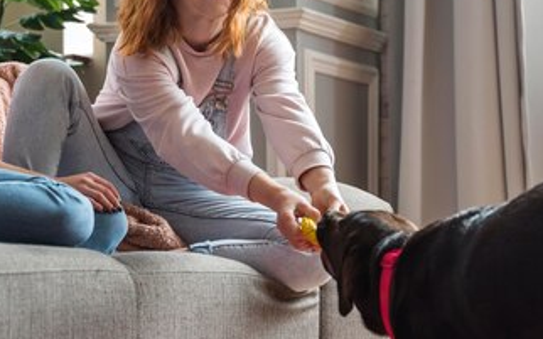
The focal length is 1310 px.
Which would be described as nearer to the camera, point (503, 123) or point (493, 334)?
point (493, 334)

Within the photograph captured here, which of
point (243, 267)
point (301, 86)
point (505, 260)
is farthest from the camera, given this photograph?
point (301, 86)

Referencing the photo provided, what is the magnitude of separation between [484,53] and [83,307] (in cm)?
224

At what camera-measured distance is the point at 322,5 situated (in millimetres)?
3994

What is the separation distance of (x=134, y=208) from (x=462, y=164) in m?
1.69

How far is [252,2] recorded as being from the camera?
8.59 feet

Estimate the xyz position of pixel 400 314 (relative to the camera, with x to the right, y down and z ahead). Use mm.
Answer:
(156, 175, 1594)

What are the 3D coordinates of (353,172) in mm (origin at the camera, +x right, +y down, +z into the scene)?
(258, 11, 4140)

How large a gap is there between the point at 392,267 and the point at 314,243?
0.57 metres

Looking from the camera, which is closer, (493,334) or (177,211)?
(493,334)

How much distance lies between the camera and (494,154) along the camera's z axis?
12.8 feet

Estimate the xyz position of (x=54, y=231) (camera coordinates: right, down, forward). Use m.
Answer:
(-0.34, 0.10, 2.06)

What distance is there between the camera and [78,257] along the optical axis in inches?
78.4

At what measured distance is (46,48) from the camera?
4205mm

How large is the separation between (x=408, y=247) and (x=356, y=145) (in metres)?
2.56

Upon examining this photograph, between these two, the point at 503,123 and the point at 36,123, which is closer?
the point at 36,123

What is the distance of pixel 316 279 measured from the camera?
2.44 meters

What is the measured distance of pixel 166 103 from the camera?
242 cm

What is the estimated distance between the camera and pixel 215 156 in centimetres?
237

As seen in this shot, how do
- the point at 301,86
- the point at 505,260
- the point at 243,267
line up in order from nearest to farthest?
1. the point at 505,260
2. the point at 243,267
3. the point at 301,86

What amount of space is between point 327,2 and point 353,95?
12.6 inches

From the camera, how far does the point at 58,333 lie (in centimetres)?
189

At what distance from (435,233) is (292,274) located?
33.1 inches
